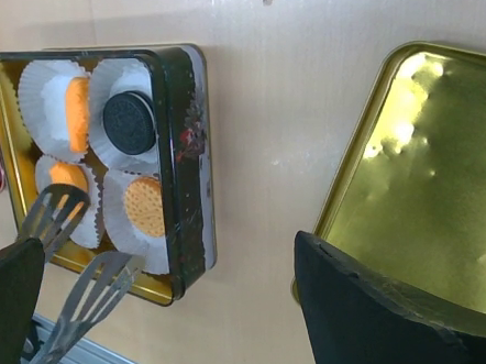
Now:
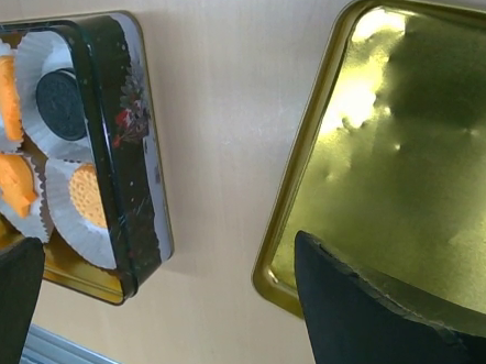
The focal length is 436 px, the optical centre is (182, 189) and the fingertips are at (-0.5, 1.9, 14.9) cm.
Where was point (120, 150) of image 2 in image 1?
[181, 164]
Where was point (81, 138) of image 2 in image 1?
[142, 152]
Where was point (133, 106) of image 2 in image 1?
[194, 126]
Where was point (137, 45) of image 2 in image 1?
[201, 74]
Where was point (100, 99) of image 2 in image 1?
[170, 118]
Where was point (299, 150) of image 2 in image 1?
[343, 173]
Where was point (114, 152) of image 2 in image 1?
[177, 165]
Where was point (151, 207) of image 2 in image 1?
[201, 218]
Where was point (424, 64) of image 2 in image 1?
[459, 102]
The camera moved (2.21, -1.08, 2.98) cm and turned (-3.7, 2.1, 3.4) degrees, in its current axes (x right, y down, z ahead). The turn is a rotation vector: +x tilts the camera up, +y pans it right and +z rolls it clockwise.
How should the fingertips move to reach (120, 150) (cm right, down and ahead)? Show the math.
In image 1: (181, 164)
Lens distortion: small
Corrected for the turn = (181, 164) rotated by (3.7, -2.1, -3.4) degrees = (163, 136)
Shift in x = 163 - 120 = 43 px
Pixels from centre = 163 - 182 = -19 px
Depth = (focal length * move right - pixels from centre * move ahead) / shift = (436 * 2.21 - (-19) * 2.98) / 43 = (963.56 - (-56.62)) / 43 = 1020.18 / 43 = 23.7 cm
Right of the camera = (x - centre x) * depth / focal length = (120 - 182) * 23.7 / 436 = -3.4 cm
Down from the camera = (y - centre y) * depth / focal length = (150 - 189) * 23.7 / 436 = -2.1 cm
From the fingertips = (right, down, depth) - fingertips = (-3.4, -2.1, 23.7) - (-0.5, 1.9, 14.9) = (-2.9, -4.0, 8.8) cm
If I closed now, would that point be between the fingertips? no
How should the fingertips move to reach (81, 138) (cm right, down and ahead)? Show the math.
In image 1: (142, 152)
Lens distortion: small
Corrected for the turn = (142, 152) rotated by (3.7, -2.1, -3.4) degrees = (122, 126)
Shift in x = 122 - 81 = 41 px
Pixels from centre = 122 - 182 = -60 px
Depth = (focal length * move right - pixels from centre * move ahead) / shift = (436 * 2.21 - (-60) * 2.98) / 41 = (963.56 - (-178.8)) / 41 = 1142.36 / 41 = 27.9 cm
Right of the camera = (x - centre x) * depth / focal length = (81 - 182) * 27.9 / 436 = -6.5 cm
Down from the camera = (y - centre y) * depth / focal length = (138 - 189) * 27.9 / 436 = -3.3 cm
From the fingertips = (right, down, depth) - fingertips = (-6.5, -3.3, 27.9) - (-0.5, 1.9, 14.9) = (-6.0, -5.2, 13.0) cm
If I closed now, would that point be between the fingertips? no
